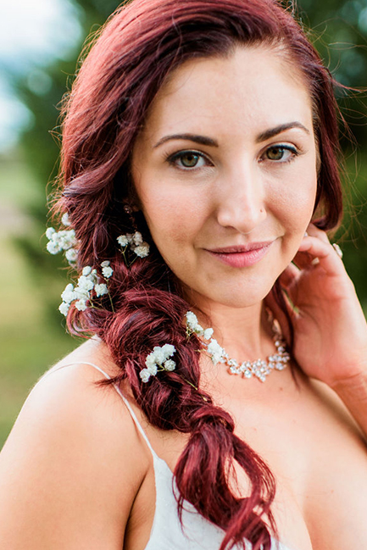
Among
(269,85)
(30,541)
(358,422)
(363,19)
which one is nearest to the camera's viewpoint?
(30,541)

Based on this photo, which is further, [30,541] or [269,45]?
[269,45]

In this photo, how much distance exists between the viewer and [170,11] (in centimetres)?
142

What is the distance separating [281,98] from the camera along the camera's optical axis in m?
1.46

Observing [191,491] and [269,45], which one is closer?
[191,491]

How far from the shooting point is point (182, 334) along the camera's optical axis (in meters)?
1.52

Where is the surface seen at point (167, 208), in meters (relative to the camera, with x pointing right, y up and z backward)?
(-0.03, 0.14, -1.43)

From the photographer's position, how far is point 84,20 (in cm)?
748

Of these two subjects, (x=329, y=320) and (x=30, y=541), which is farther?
(x=329, y=320)

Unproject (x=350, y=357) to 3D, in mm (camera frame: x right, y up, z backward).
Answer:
(453, -222, -1777)

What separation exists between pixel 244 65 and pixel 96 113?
1.11 feet

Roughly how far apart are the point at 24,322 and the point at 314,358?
1108cm

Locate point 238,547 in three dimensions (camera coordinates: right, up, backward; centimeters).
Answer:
(11, -54, -127)

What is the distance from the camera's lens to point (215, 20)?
1415mm

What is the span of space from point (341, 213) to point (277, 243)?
54 centimetres

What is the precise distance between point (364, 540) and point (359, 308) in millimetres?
669

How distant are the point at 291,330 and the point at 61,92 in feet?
20.4

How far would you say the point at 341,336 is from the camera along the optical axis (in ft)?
5.98

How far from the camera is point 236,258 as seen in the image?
1467 mm

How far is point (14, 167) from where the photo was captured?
802 centimetres

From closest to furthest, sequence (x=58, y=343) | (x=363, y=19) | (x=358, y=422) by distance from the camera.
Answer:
(x=358, y=422)
(x=363, y=19)
(x=58, y=343)

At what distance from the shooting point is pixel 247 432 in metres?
1.57

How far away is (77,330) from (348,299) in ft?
2.51
